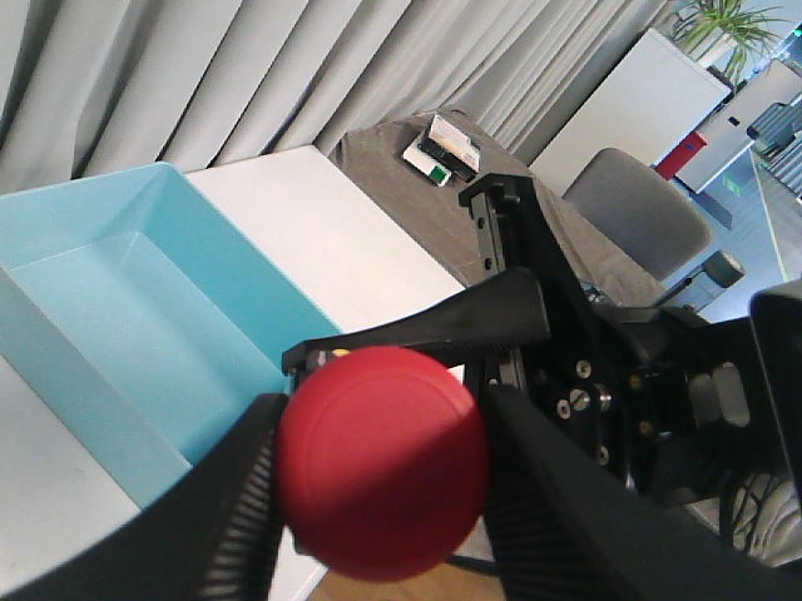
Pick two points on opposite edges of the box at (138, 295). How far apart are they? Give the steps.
Actual span ≈ 25.2 cm
Endpoints: (35, 389), (224, 218)
Span in pixels = √((224 - 35)² + (389 - 218)²) = 255 px
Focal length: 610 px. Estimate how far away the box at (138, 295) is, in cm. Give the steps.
Distance = focal length · actual span / span in pixels = 610 · 25.2 / 255 = 60.3 cm
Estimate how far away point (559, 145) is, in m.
2.477
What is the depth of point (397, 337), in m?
0.175
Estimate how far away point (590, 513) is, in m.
0.074
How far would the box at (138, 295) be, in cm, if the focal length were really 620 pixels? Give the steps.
Distance = focal length · actual span / span in pixels = 620 · 25.2 / 255 = 61.3 cm
